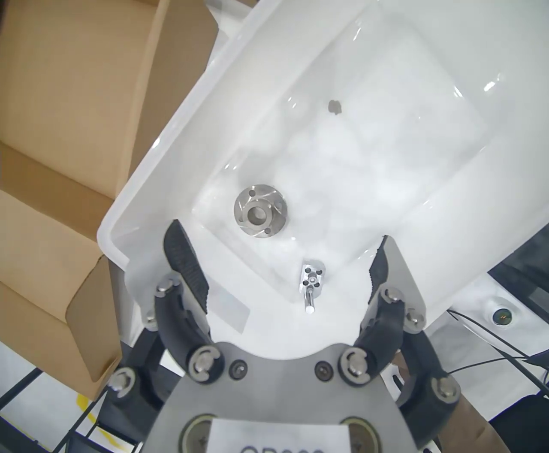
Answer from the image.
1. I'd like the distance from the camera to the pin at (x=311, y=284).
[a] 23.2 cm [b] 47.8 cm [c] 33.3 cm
[a]
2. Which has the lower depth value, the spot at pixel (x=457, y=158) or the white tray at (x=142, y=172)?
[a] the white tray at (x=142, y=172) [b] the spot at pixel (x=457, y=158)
[a]
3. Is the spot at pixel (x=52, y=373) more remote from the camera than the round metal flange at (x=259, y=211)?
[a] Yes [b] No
[a]
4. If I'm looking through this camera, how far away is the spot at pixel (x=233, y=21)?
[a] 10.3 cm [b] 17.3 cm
[b]
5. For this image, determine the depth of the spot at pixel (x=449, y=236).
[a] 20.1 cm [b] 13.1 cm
[a]
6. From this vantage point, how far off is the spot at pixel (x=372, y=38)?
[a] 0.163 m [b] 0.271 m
[a]
